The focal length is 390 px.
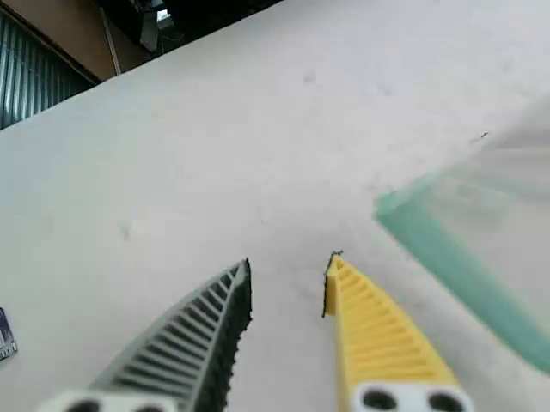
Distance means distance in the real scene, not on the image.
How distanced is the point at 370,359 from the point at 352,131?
0.285 m

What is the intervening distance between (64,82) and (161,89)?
0.803 m

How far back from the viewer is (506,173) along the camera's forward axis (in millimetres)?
290

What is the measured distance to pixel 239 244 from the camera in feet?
1.089

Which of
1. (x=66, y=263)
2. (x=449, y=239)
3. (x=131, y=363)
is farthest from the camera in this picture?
(x=66, y=263)

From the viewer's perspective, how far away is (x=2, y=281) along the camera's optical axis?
15.02 inches

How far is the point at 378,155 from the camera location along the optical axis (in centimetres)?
33.2

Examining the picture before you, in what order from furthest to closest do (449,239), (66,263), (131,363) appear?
(66,263) → (449,239) → (131,363)

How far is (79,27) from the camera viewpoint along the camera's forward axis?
1.199 meters

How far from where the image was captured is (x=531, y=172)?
0.286 m

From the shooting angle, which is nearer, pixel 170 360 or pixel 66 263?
pixel 170 360

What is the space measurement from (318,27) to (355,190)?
0.672 ft

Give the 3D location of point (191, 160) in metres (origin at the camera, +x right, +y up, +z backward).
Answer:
(-0.085, 0.046, -0.385)

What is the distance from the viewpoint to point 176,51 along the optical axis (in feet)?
1.511

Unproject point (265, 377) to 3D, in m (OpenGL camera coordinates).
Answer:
(-0.007, -0.122, -0.277)

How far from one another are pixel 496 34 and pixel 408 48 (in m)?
0.076

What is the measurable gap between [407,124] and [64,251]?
341 millimetres

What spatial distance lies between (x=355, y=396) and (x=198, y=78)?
412 mm

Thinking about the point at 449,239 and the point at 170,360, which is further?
the point at 449,239

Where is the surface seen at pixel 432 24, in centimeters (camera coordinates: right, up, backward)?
(15.1, 17.7, -37.7)

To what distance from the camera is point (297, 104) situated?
0.381 meters

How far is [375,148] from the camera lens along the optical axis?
33.6 cm
